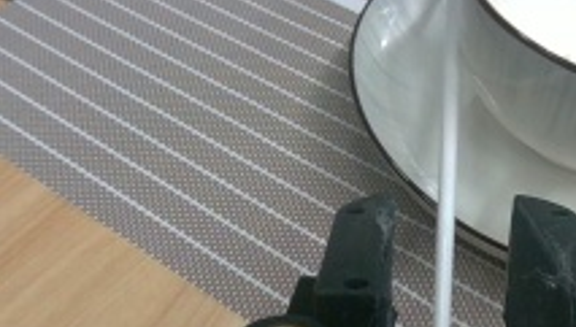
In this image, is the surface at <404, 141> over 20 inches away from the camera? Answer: no
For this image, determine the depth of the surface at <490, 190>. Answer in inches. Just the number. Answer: 8.0
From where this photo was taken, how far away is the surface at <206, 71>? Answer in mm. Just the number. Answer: 266
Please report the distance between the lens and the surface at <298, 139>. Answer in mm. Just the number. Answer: 237
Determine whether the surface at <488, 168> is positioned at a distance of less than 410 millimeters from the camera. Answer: yes
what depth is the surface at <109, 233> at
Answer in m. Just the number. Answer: 0.215
